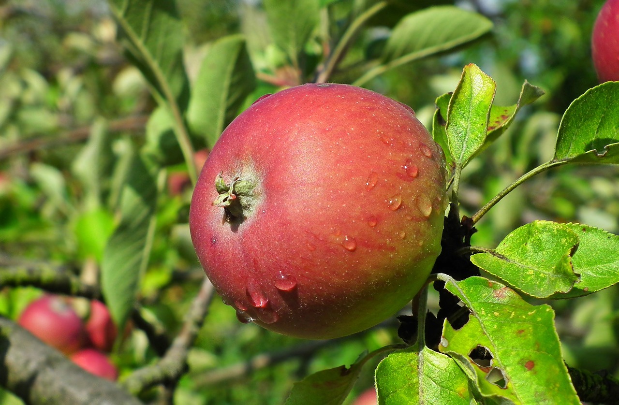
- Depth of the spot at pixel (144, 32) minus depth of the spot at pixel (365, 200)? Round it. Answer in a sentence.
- The spot at pixel (144, 32) sits deeper in the scene than the spot at pixel (365, 200), by 11 centimetres.
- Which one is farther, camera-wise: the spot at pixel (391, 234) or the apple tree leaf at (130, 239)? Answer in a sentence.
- Comparing the spot at pixel (391, 234) with the apple tree leaf at (130, 239), the object at greater depth is the apple tree leaf at (130, 239).
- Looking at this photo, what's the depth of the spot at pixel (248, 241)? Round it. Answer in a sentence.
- The z-distance from the camera to the spot at pixel (248, 241) is 25 centimetres.
